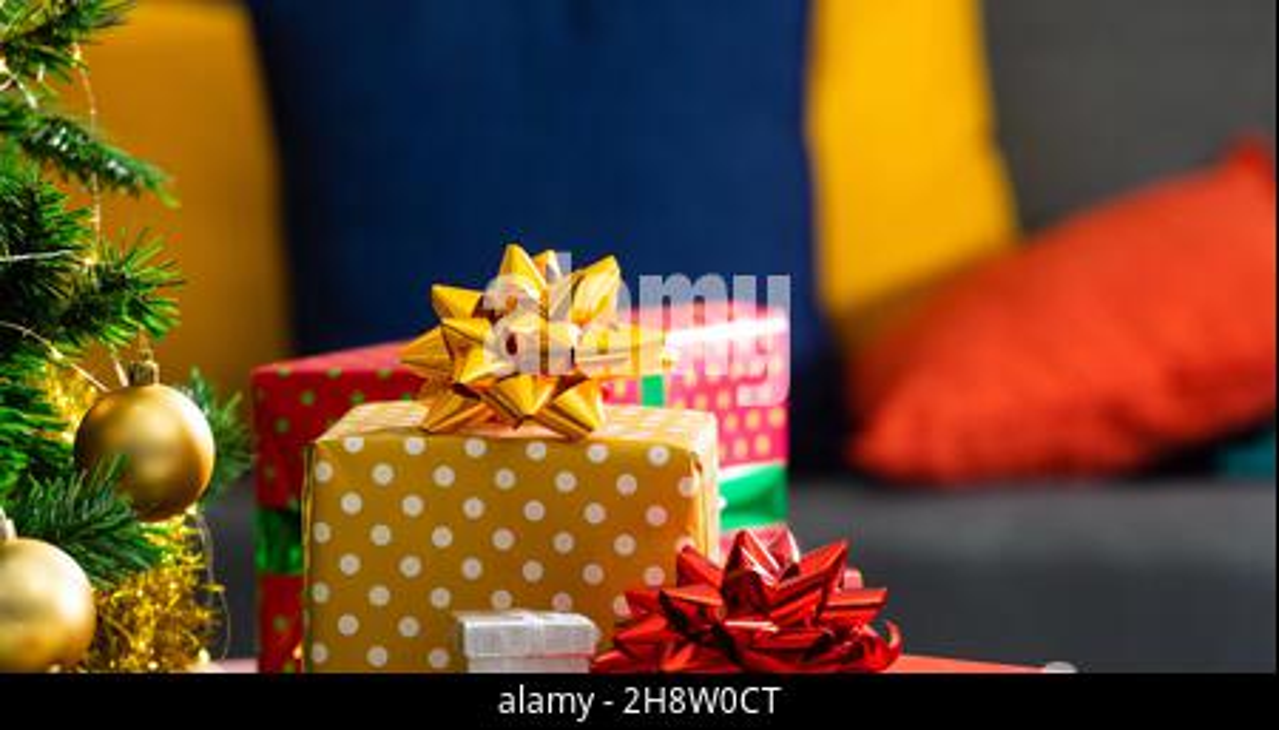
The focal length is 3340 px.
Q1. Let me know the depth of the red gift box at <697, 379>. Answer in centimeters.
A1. 137.0 cm, roughly.

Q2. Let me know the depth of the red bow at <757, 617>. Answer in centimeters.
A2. 113.6 cm, roughly.

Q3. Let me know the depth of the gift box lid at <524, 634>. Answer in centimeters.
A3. 113.0 cm, roughly.

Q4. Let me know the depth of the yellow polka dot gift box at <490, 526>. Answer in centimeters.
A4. 117.6 cm, roughly.

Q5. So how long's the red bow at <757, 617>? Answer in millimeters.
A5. About 90 mm.

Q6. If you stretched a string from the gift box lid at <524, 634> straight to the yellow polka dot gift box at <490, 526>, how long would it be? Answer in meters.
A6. It comes to 0.059 m.

